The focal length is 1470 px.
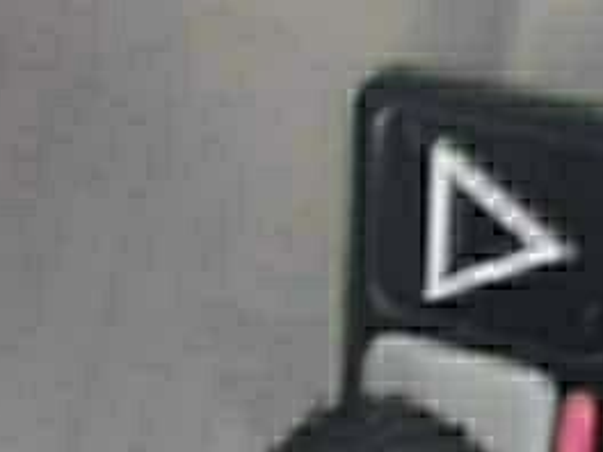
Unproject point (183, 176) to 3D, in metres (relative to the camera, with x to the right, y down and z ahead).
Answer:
(-0.015, -0.006, 0.196)

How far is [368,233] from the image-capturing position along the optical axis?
19.2 cm

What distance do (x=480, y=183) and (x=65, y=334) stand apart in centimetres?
7.4

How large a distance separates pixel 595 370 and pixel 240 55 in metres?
0.059

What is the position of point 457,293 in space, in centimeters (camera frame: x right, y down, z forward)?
(2.0, 0.9, 19.0)

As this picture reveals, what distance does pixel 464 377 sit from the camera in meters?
0.193

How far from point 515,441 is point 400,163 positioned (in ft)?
0.130

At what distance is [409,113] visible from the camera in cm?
18.3

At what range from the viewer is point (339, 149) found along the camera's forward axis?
19.5 cm

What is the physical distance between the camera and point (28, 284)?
22.4cm

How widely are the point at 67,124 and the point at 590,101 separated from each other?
0.070 meters

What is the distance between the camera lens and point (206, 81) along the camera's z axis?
7.42 inches

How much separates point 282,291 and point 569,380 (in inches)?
1.60

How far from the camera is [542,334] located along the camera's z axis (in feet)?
0.609

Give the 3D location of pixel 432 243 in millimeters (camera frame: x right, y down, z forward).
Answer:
(17, 2, 189)

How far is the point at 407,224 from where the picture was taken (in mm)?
189

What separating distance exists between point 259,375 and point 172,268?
1.9cm

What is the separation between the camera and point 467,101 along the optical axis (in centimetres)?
18.0
